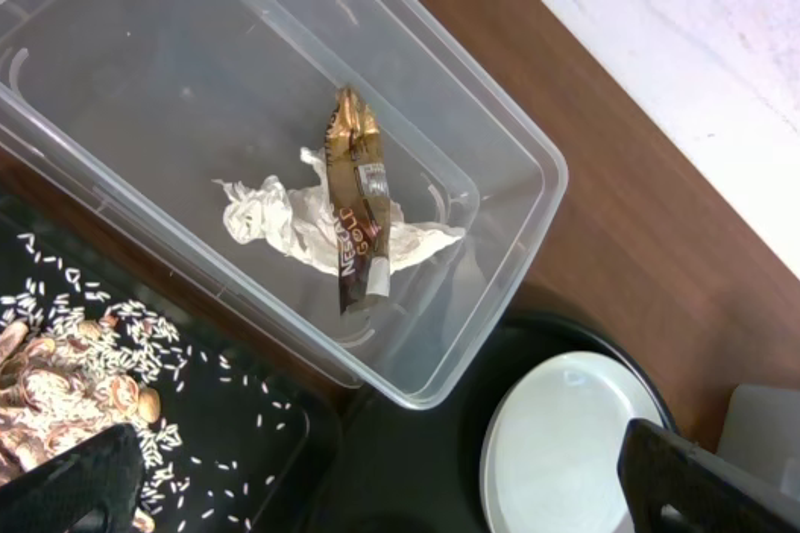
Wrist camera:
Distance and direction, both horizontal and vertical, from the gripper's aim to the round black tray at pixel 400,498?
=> Right: 10 mm, down: 219 mm.
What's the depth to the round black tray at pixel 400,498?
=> Approx. 342 mm.
